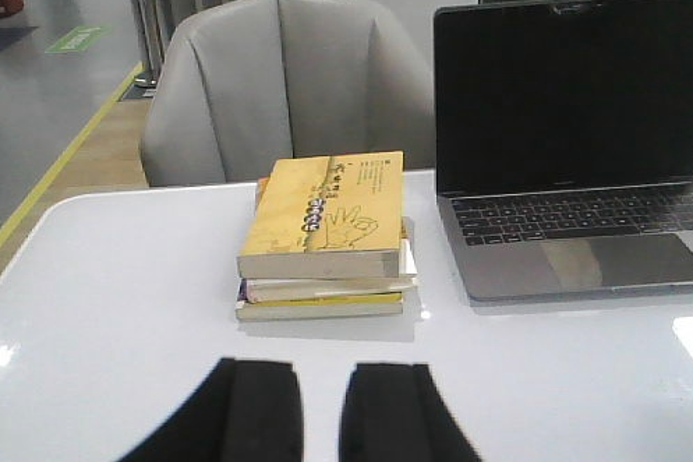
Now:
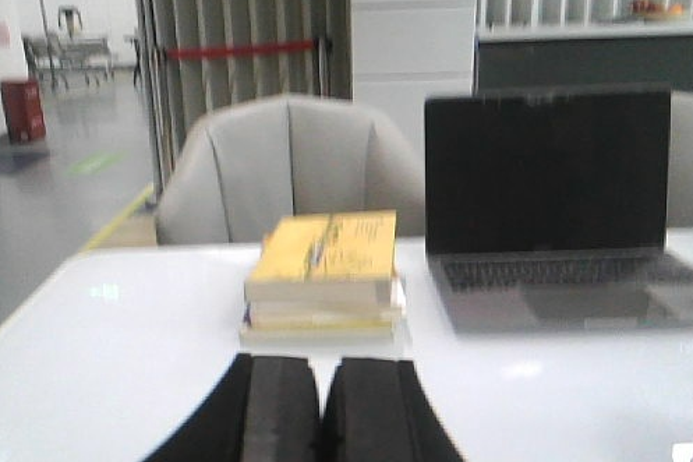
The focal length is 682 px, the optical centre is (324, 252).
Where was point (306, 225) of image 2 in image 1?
[303, 169]
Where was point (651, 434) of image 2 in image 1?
[687, 438]
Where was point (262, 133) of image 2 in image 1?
[251, 36]
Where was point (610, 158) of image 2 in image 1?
[645, 78]
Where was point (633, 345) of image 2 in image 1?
[665, 313]
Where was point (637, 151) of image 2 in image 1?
[677, 69]
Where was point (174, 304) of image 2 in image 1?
[165, 266]
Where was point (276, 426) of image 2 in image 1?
on the gripper
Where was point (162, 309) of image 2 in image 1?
[151, 272]
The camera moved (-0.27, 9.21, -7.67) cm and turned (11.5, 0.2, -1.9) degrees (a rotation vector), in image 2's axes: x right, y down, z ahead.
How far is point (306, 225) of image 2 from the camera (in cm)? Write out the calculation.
Match in image 1: (303, 169)
Lens distortion: small
Without the rotation = (303, 169) rotated by (-11.5, -0.2, 1.9) degrees = (301, 306)
Disparity in y = 306 - 225 = 81 px
Pixels from centre = 306 - 252 = 54 px
Depth = (focal length * move down - pixels from centre * move ahead) / disparity = (682 * 9.21 - 54 * (-7.67)) / 81 = (6281.22 - (-414.18)) / 81 = 6695.4 / 81 = 82.7 cm
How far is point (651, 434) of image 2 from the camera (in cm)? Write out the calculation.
Match in image 1: (687, 438)
Lens distortion: small
Without the rotation = (687, 438) rotated by (-11.5, -0.2, 1.9) degrees = (704, 609)
Disparity in y = 609 - 434 = 175 px
Pixels from centre = 609 - 252 = 357 px
Depth = (focal length * move down - pixels from centre * move ahead) / disparity = (682 * 9.21 - 357 * (-7.67)) / 175 = (6281.22 - (-2738.19)) / 175 = 9019.41 / 175 = 51.5 cm
